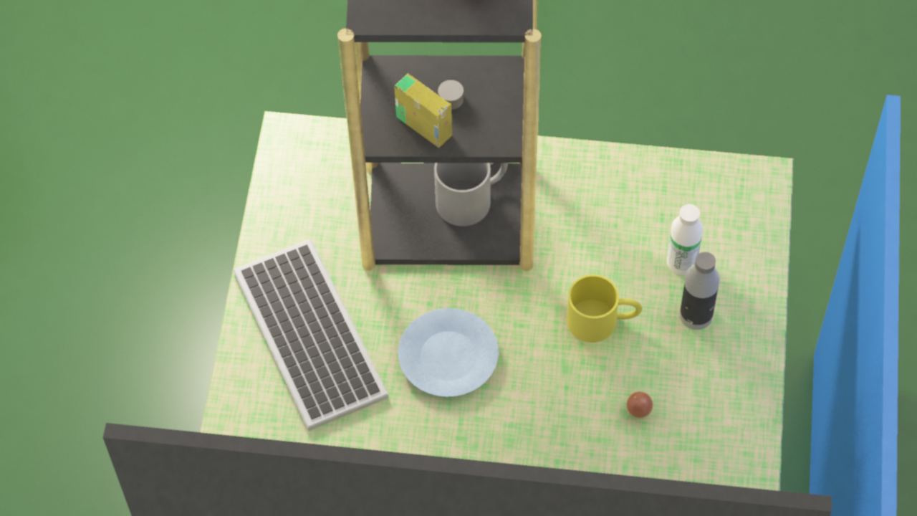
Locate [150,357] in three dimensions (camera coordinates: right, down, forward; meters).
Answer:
(-0.578, 0.187, 3.864)

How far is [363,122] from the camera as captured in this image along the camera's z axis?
9.755ft

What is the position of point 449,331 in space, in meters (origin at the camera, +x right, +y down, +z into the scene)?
(-0.014, 0.112, 3.133)

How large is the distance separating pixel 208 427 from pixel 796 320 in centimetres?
131.0

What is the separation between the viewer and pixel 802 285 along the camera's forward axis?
12.876 feet

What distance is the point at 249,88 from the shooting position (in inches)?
164.56

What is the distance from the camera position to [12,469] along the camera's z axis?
12.298ft

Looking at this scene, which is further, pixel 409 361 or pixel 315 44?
pixel 315 44

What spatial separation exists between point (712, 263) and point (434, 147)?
0.440m

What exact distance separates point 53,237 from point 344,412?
1.163 metres

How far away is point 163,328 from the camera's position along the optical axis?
3.896 metres

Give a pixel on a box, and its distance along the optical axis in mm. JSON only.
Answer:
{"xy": [423, 110], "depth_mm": 2899}

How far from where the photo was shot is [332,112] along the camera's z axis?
414.7cm

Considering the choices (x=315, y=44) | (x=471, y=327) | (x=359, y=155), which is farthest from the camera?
(x=315, y=44)

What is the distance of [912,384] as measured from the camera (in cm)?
381.3

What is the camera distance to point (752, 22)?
4.248 metres

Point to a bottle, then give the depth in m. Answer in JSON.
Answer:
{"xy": [685, 240], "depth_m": 3.098}

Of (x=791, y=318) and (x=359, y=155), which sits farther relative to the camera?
(x=791, y=318)

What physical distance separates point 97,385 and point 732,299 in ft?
4.246
